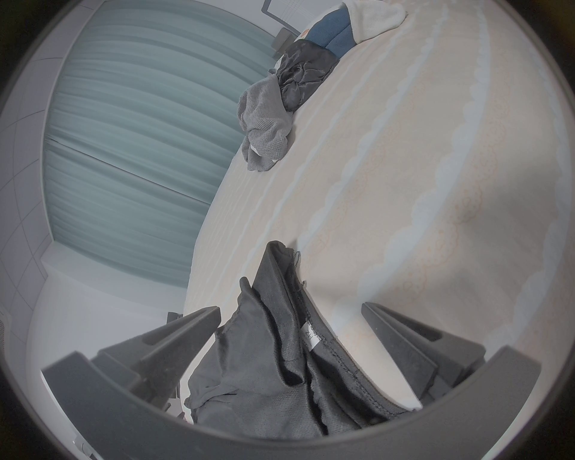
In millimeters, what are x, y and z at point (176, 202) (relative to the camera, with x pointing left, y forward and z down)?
(1161, 1409, -296)

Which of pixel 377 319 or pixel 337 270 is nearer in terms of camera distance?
pixel 377 319

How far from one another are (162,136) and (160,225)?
98.4 centimetres

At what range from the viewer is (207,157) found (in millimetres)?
1266

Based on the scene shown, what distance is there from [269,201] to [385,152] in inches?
7.11

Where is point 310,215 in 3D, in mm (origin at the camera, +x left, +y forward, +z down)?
(-24, 155, -15)

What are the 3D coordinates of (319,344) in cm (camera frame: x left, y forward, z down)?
(-2.4, 9.8, 8.4)

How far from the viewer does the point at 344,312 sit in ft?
0.313

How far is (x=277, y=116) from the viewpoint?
26.6 centimetres

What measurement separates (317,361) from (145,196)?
1934mm

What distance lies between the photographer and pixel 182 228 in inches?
63.33

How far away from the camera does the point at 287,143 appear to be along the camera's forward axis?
253 millimetres

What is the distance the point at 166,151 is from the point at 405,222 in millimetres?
1702

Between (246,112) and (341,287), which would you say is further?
(246,112)

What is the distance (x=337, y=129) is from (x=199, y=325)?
0.730ft

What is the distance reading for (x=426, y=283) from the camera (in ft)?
0.202

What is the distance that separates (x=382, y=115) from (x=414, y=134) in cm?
4.7

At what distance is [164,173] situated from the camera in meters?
1.199

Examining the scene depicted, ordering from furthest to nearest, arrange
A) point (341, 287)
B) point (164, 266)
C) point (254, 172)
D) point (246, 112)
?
1. point (164, 266)
2. point (254, 172)
3. point (246, 112)
4. point (341, 287)

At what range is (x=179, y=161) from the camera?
1193 mm

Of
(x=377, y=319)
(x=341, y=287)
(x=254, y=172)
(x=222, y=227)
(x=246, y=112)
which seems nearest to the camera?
(x=377, y=319)

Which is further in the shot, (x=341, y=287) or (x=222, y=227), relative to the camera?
(x=222, y=227)

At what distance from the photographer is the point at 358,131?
0.436 feet
